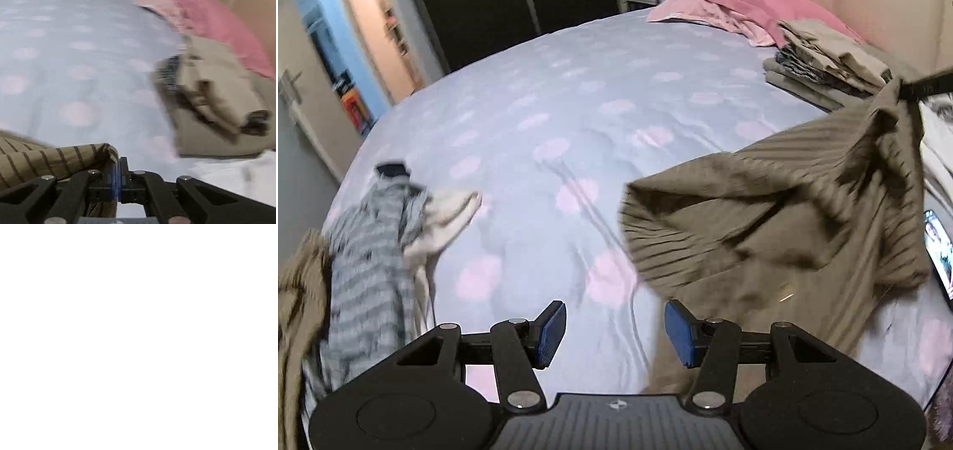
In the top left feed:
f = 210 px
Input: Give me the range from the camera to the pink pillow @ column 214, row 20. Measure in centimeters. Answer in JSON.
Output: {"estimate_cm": 76}
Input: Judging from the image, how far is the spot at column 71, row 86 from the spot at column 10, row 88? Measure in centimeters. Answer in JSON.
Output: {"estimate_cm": 14}
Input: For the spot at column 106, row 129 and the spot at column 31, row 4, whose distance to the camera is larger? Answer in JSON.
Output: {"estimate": "spot at column 31, row 4"}
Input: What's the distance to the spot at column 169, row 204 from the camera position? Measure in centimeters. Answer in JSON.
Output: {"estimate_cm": 7}
